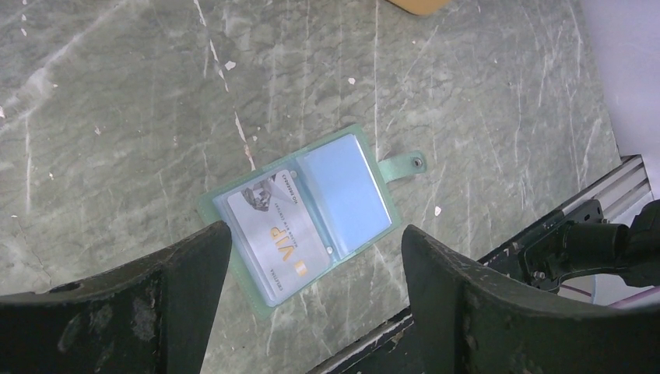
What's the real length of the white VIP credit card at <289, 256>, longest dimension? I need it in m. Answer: 0.088m
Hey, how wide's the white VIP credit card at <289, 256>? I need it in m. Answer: 0.055m
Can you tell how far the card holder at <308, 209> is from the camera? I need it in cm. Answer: 27.6cm
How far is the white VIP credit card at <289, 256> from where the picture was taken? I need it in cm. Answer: 26.2cm
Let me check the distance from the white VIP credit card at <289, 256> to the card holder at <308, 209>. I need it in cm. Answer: 4.1cm
